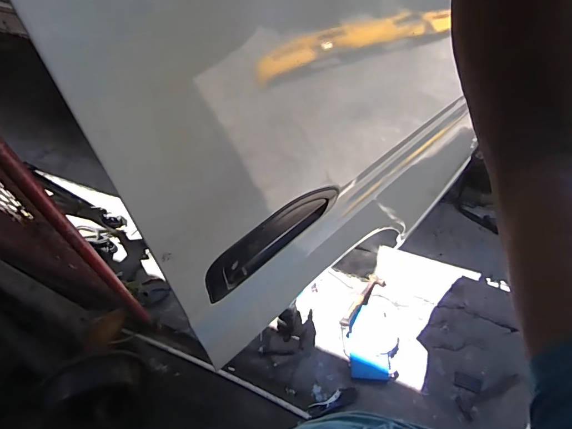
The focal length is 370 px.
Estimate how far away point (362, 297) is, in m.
1.573
